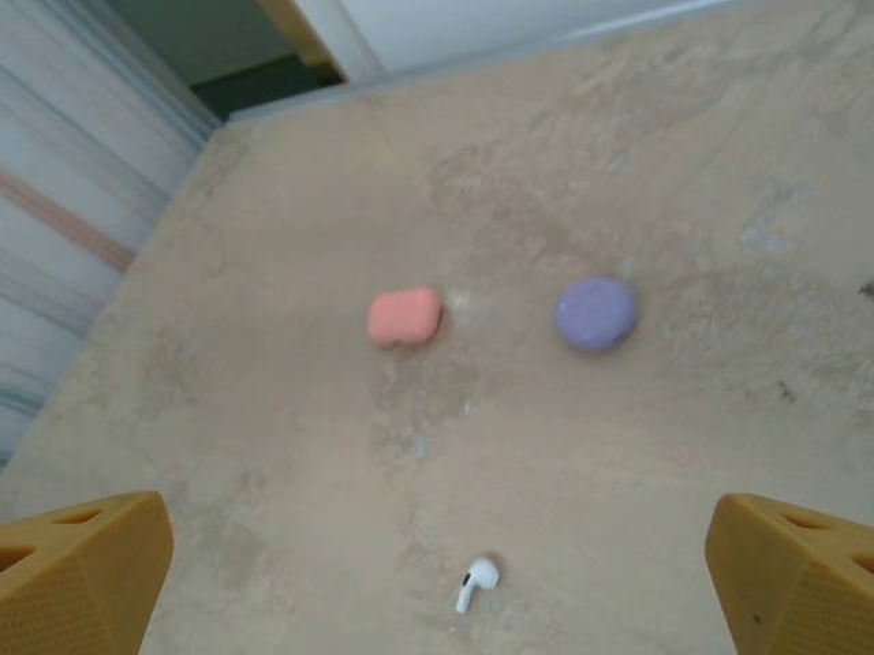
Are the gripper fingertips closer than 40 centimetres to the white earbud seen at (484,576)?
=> yes
